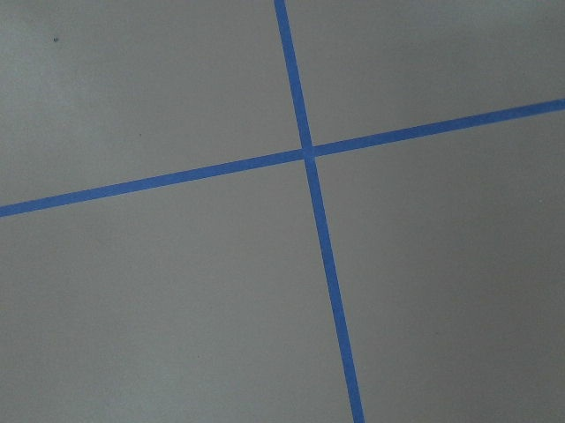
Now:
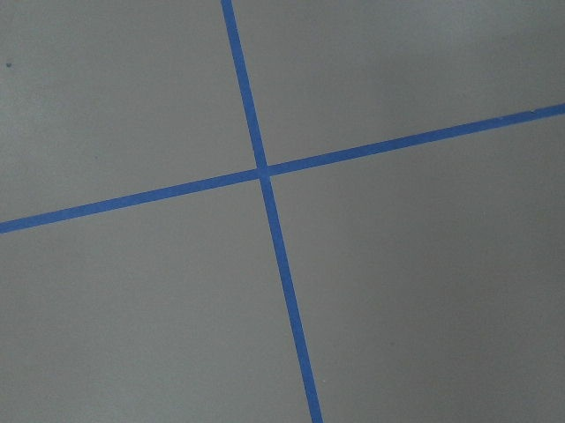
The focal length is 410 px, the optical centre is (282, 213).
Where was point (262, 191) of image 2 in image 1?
[306, 172]
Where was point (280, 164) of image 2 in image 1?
[325, 144]
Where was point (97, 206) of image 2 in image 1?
[140, 184]
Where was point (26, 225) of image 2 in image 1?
[71, 200]
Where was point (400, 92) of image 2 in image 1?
[455, 71]
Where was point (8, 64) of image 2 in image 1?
[55, 39]
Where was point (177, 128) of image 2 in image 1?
[221, 105]
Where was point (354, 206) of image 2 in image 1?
[402, 190]
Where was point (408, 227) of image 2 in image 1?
[458, 214]
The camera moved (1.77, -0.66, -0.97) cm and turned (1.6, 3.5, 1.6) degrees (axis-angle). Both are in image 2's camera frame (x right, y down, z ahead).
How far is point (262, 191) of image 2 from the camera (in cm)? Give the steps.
In image 1: (306, 172)
Lens distortion: small
Corrected for the turn = (306, 172) rotated by (-1.6, -3.5, -1.6) degrees = (280, 183)
Disparity in x = 280 - 262 = 18 px
Pixels from centre = 280 - 282 = -2 px
Depth = (focal length × move right - pixels from centre × move ahead) / disparity = (410 × 1.77 - (-2) × (-0.97)) / 18 = (725.7 - 1.94) / 18 = 723.76 / 18 = 40.2 cm
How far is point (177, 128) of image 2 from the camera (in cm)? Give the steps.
In image 1: (221, 105)
Lens distortion: small
Corrected for the turn = (221, 105) rotated by (-1.6, -3.5, -1.6) degrees = (193, 118)
Disparity in x = 193 - 177 = 16 px
Pixels from centre = 193 - 282 = -89 px
Depth = (focal length × move right - pixels from centre × move ahead) / disparity = (410 × 1.77 - (-89) × (-0.97)) / 16 = (725.7 - 86.33) / 16 = 639.37 / 16 = 40.0 cm
